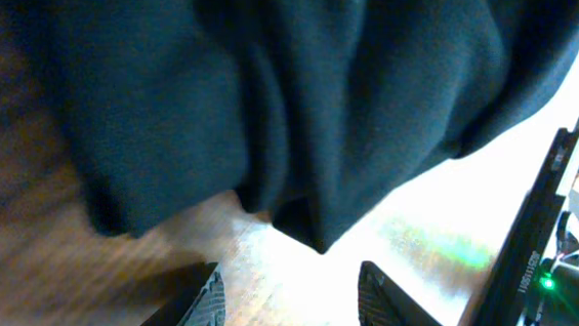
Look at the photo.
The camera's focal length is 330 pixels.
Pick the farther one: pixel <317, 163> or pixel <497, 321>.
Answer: Pixel <497, 321>.
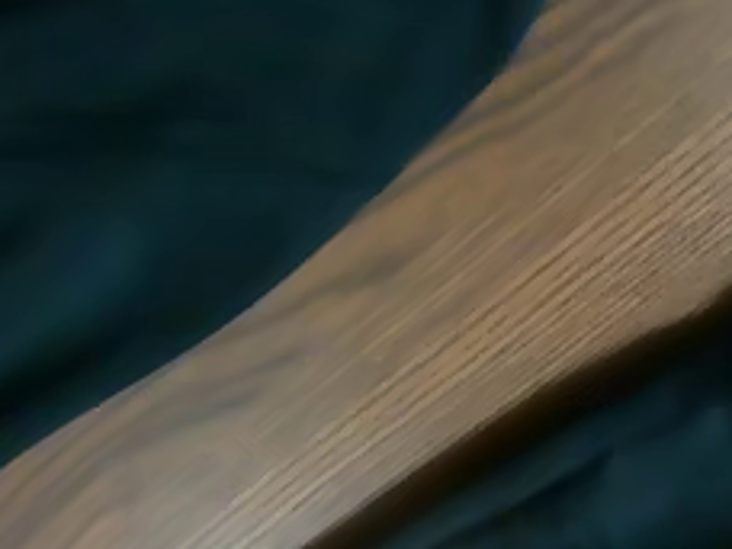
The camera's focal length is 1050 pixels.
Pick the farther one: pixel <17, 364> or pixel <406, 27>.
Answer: Pixel <17, 364>.
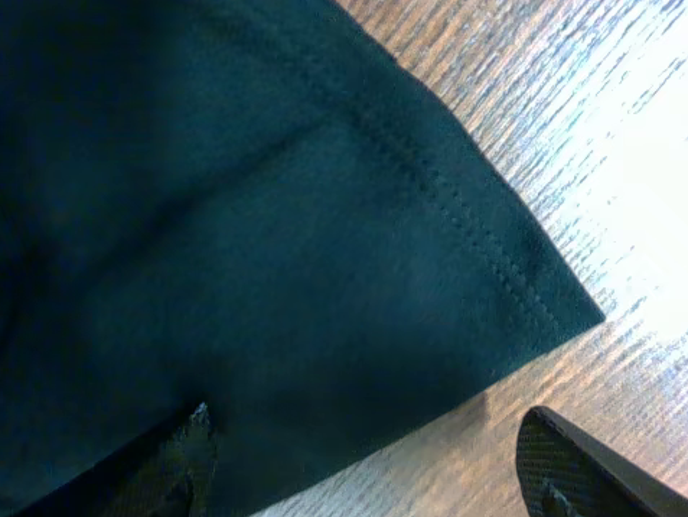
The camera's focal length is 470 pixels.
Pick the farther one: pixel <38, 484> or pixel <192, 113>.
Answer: Pixel <38, 484>.
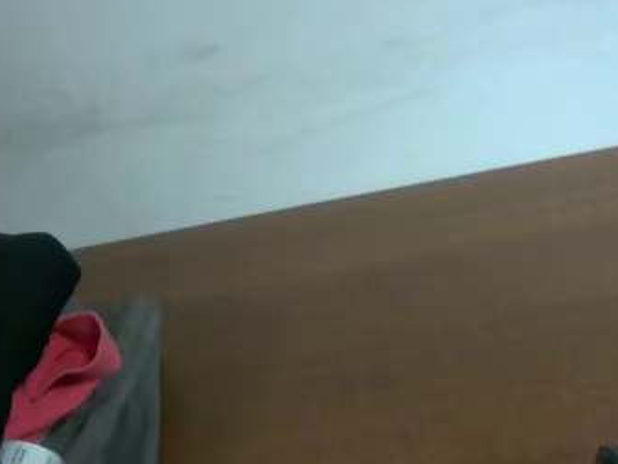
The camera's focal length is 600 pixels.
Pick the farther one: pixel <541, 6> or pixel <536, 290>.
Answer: Pixel <541, 6>.
